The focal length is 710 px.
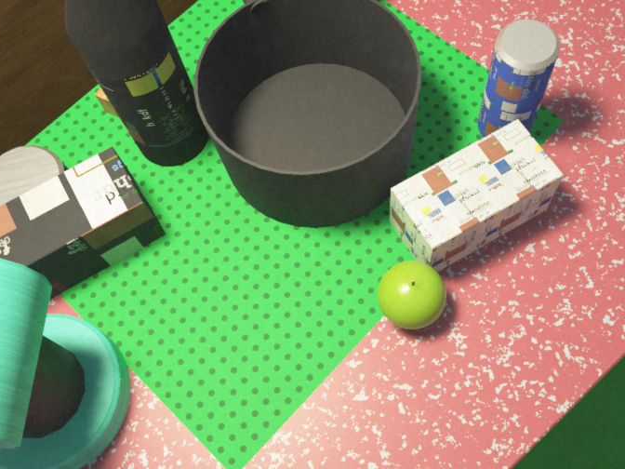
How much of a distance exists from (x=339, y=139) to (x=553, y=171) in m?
0.217

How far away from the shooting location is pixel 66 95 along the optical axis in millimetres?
1168

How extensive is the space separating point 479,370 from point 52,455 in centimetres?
36.8

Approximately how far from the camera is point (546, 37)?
1.930 ft

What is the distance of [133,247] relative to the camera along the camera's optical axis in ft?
2.245

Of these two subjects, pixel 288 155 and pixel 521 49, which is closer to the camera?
pixel 521 49

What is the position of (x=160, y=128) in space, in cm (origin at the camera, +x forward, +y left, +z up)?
(66.2, 14.2, 9.9)

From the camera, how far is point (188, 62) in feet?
2.551

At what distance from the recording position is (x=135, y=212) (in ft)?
2.089

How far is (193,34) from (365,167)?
0.313 meters

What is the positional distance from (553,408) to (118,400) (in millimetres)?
372

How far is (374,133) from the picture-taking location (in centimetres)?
71.7

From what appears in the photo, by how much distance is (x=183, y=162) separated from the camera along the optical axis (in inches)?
28.52

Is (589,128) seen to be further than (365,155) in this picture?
Yes

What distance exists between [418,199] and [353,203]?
0.222 feet

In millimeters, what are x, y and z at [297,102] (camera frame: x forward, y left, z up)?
(740, 16, 138)

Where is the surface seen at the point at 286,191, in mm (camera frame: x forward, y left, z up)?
(613, 22, 38)

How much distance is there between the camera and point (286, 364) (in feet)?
2.083

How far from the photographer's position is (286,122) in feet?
2.399

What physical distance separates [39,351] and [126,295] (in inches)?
5.85
